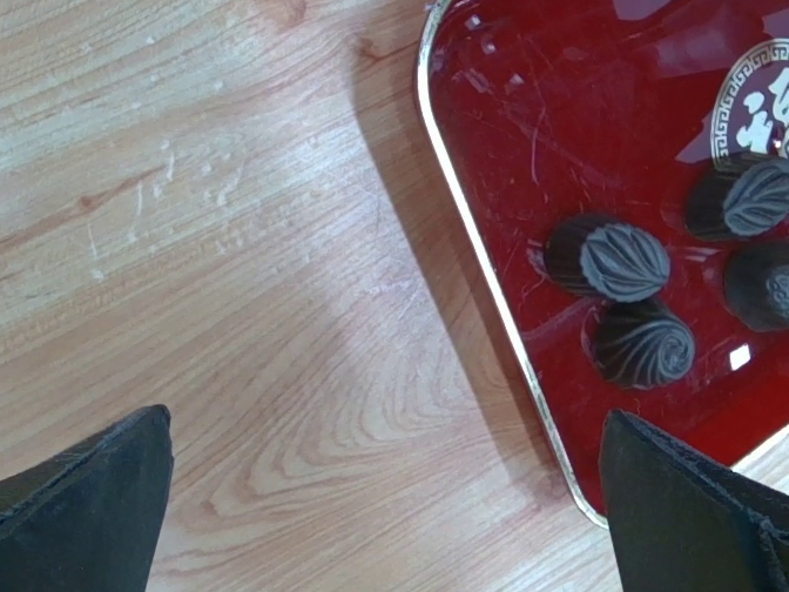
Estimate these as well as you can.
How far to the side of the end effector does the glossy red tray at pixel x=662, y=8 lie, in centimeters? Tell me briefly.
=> It comes to 7.8 cm to the right.
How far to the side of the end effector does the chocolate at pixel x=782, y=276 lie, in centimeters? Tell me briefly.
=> It comes to 12.3 cm to the right.
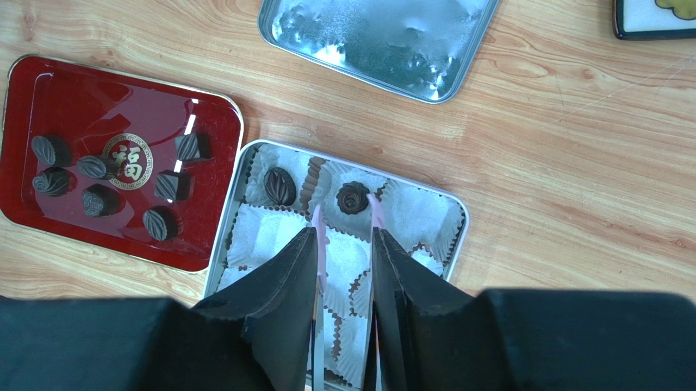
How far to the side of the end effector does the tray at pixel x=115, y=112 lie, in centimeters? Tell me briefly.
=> It comes to 22.3 cm to the left.
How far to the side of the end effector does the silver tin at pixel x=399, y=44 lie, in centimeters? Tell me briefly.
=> It comes to 4.9 cm to the right.
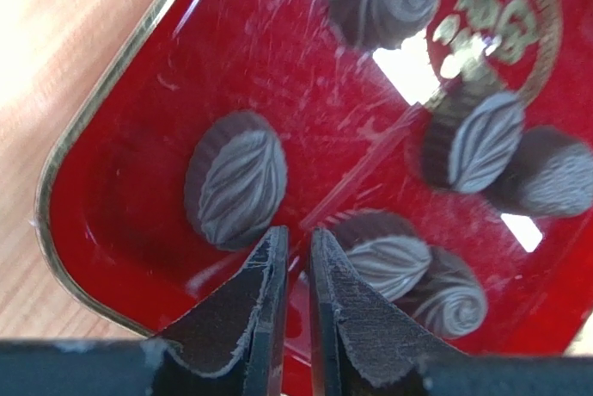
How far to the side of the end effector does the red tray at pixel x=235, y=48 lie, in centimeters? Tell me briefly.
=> It comes to 1.7 cm to the left.
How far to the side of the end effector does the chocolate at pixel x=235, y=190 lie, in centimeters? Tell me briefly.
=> It comes to 1.6 cm to the left.
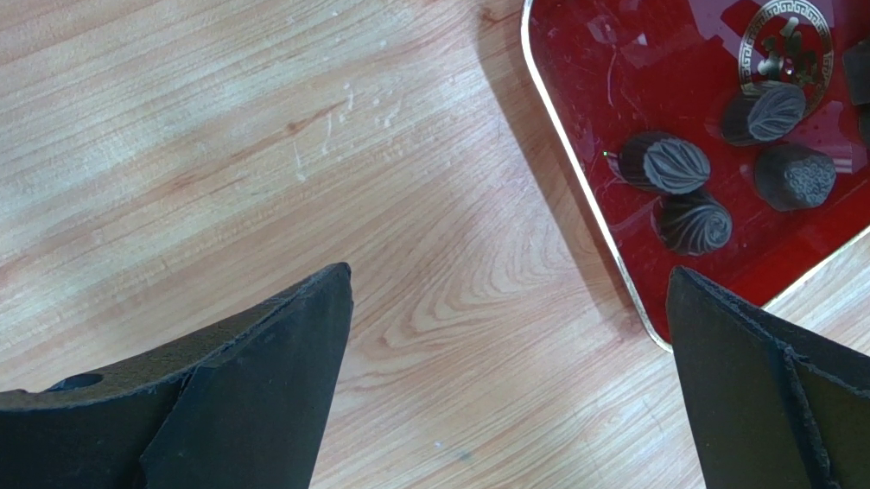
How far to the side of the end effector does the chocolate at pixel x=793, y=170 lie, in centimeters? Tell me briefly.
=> It comes to 12.2 cm to the right.
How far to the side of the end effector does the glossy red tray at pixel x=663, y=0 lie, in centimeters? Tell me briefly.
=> It comes to 5.9 cm to the right.
